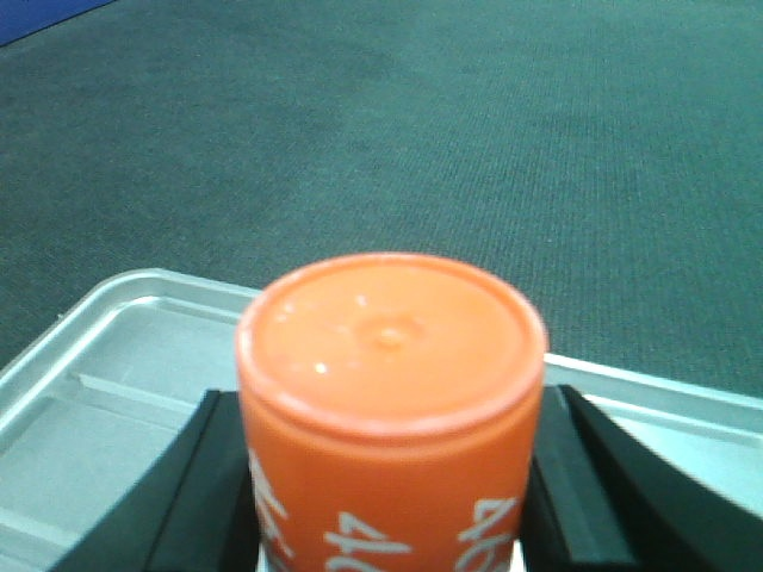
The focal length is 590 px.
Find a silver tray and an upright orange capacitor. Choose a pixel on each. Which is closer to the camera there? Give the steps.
Silver tray: at (106, 358), depth ≈ 18.3 cm
Upright orange capacitor: at (392, 392), depth ≈ 7.1 cm
Compare the depths: 7.1 < 18.3
Closer: upright orange capacitor
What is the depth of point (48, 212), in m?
0.25
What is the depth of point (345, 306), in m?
0.09
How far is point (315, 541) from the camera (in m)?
0.07
